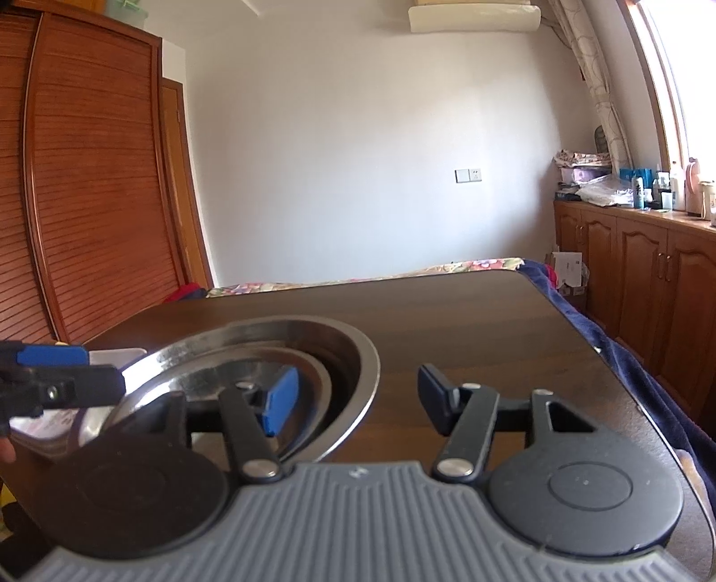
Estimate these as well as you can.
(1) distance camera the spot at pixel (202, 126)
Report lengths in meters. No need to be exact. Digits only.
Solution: 2.08
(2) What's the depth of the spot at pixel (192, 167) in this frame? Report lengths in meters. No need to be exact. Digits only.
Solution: 2.19
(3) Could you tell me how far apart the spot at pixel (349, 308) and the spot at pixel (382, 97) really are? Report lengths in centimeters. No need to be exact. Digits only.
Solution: 196
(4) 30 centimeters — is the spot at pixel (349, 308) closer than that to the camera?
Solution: no
